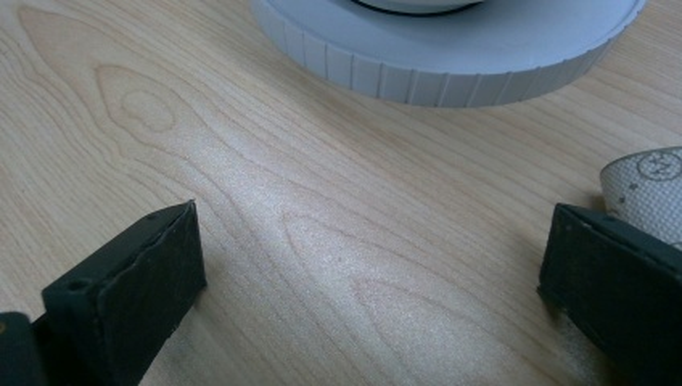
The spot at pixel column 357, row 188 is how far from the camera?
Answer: ~10.7 centimetres
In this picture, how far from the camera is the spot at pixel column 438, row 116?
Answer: ~12.0 centimetres
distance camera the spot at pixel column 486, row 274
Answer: ~9.5 centimetres
